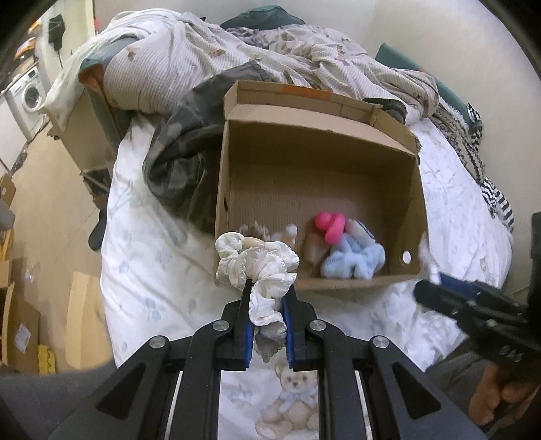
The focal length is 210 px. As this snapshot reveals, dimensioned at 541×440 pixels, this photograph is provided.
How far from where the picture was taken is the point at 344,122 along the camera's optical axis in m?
0.307

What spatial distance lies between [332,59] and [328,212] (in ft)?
1.438

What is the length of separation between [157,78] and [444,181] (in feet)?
2.708

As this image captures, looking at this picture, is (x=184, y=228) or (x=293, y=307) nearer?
(x=293, y=307)

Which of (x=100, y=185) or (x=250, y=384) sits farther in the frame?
(x=100, y=185)

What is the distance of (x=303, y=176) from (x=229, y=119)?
159 mm

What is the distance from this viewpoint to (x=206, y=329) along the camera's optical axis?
7.7cm

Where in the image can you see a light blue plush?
(353, 258)

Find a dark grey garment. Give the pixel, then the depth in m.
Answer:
(182, 161), 0.287 m

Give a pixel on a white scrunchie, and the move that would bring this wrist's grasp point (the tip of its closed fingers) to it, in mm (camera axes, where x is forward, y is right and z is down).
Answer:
[258, 266], offset (-27, -5, -17)

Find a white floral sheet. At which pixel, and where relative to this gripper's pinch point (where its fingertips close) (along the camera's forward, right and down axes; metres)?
[152,270], offset (0.128, -0.164, 0.023)

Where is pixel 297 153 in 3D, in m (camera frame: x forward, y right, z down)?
(0.288, 0.043, -0.111)

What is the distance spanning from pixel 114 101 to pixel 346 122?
493mm

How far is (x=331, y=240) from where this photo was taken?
283 mm

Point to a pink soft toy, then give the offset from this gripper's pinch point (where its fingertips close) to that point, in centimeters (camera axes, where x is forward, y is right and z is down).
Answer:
(329, 226), offset (15.1, 8.6, -3.9)

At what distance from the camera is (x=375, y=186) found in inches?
13.58

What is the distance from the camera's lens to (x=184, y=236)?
0.292 m

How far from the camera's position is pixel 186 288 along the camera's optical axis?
0.847 ft

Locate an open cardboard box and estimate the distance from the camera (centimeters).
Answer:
[317,189], 32.7 centimeters

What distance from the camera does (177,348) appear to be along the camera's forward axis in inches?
2.68

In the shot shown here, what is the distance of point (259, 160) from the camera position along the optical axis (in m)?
0.310

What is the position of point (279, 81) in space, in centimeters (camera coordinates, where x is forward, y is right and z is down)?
(37.2, 2.6, -32.6)

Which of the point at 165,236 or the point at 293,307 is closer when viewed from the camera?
the point at 293,307
